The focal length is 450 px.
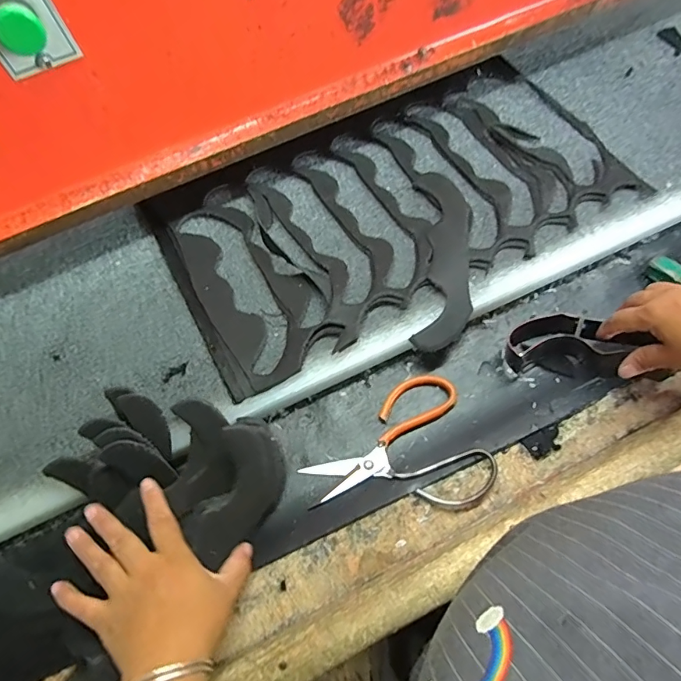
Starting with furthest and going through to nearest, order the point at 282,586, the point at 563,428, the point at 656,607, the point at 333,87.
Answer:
the point at 333,87
the point at 563,428
the point at 282,586
the point at 656,607

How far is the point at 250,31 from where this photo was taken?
17.30 inches

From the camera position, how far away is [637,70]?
63.0cm

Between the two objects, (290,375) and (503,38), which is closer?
(290,375)

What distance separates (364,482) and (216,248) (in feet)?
1.068

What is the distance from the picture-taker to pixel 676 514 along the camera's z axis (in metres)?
0.231

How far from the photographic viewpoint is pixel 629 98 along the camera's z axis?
61.5cm

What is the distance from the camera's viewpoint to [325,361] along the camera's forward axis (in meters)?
0.495

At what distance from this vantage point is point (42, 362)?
512 mm

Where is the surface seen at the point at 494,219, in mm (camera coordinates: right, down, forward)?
(187, -147, 553)

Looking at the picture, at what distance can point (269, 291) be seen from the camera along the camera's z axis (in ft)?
1.748

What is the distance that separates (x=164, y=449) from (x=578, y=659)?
0.383 metres

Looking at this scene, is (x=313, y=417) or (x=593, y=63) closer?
(x=313, y=417)

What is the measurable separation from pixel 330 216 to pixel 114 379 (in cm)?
31.6

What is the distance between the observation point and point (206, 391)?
1.609ft

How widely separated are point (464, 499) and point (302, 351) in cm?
22.3

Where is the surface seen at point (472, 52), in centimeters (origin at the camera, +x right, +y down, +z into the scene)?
(16.0, -35.0, 55.1)

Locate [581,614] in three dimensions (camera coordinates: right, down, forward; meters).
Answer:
(0.108, 0.122, 0.203)

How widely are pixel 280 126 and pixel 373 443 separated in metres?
0.374

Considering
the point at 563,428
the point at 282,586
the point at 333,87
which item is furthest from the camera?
the point at 333,87

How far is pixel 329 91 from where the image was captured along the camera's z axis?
1.745 ft

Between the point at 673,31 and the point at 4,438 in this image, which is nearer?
the point at 4,438

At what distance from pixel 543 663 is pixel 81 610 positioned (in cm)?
35.0
